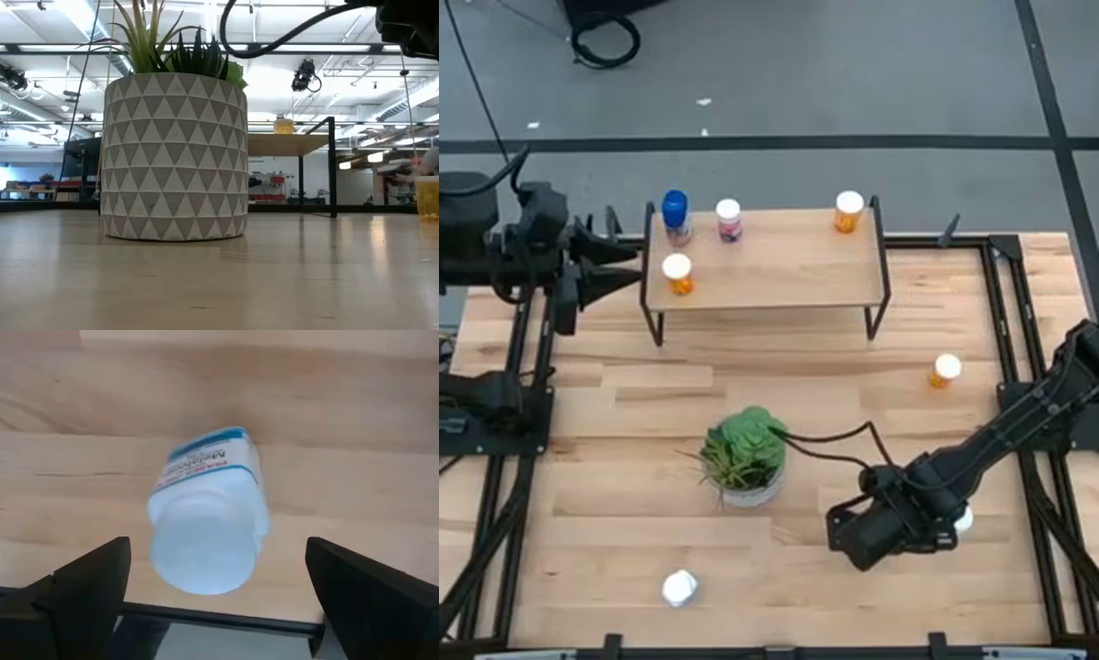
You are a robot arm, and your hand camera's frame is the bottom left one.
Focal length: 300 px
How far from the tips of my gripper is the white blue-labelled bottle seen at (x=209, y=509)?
1.8 centimetres
